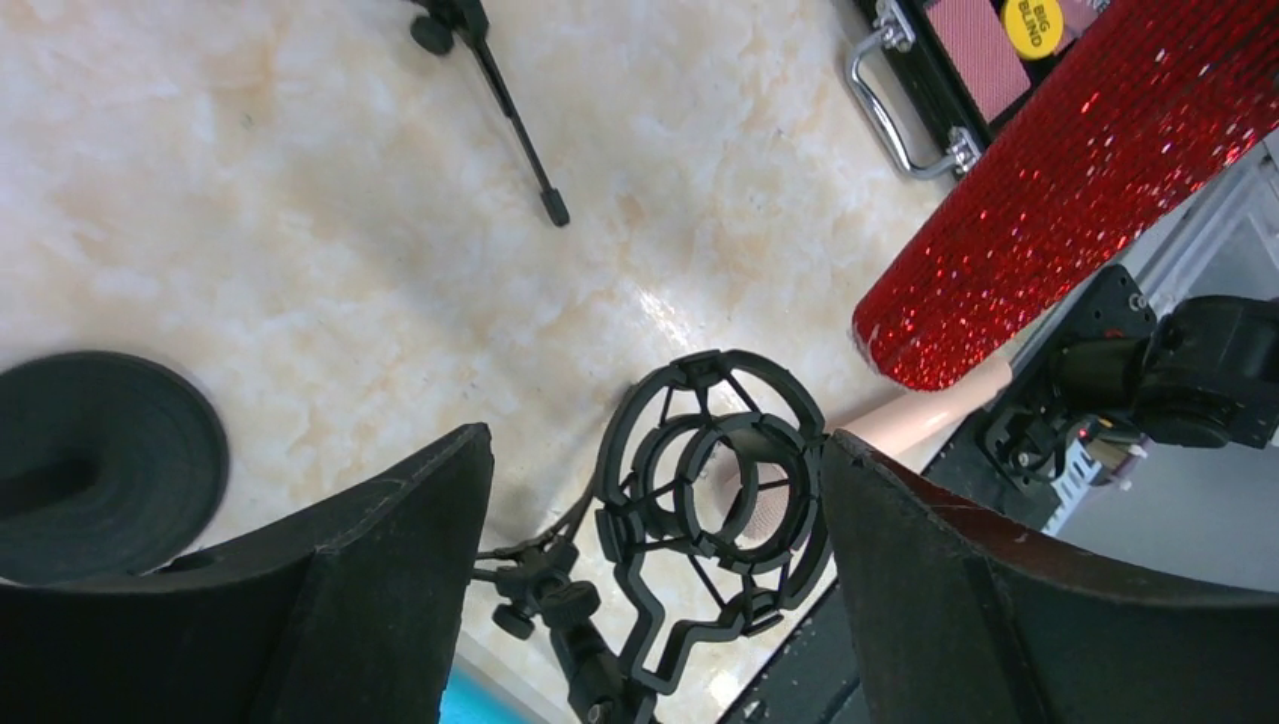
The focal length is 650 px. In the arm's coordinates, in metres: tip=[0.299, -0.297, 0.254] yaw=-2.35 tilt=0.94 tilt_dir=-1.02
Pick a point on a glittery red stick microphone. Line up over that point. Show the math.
Glittery red stick microphone: pixel (1153, 106)
Spot straight below the gripper: (522, 409)
Offset right in the picture ≈ 0.075 m
Offset up in the picture ≈ 0.064 m
Picture right, in the arm's axes = (cos(yaw), sin(yaw)) = (cos(-2.35), sin(-2.35)) = (-0.703, -0.711)
Picture up, in the arm's axes = (-sin(yaw), cos(yaw)) = (0.711, -0.703)
Move = offset right * picture right + offset up * picture up = 0.075 * (-0.703, -0.711) + 0.064 * (0.711, -0.703) = (-0.007, -0.098) m
Goal = tip + move = (0.299, -0.297) + (-0.007, -0.098) = (0.292, -0.395) m
Distance to move = sqrt((-0.007)^2 + (-0.098)^2) = 0.098 m
Lined up to begin with (within 0.02 m)? 0.098 >= 0.02, so no
